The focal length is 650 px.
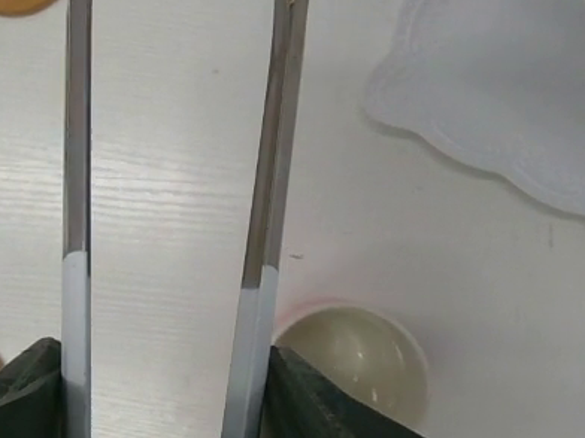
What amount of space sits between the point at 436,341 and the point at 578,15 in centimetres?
21.0

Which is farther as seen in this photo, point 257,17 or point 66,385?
point 257,17

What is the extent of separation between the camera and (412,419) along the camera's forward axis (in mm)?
316

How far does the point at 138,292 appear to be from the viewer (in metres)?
0.40

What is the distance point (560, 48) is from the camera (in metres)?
0.42

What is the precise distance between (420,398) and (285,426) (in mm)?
222

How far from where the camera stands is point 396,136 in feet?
1.36

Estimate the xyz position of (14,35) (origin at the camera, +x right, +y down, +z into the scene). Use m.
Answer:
(-0.180, -0.120, 0.400)

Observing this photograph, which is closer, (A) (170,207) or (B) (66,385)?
(B) (66,385)

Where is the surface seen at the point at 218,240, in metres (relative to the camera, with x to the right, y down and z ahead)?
(-0.047, 0.014, 0.404)

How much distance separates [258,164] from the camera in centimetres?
40.0

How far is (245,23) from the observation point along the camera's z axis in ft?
1.35

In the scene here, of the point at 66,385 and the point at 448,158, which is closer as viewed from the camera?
the point at 66,385

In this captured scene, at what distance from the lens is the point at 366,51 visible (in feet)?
1.37

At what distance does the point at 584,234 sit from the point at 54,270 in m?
0.33

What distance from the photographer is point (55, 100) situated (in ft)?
1.31

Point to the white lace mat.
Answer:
(576, 108)

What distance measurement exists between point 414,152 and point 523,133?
0.205ft
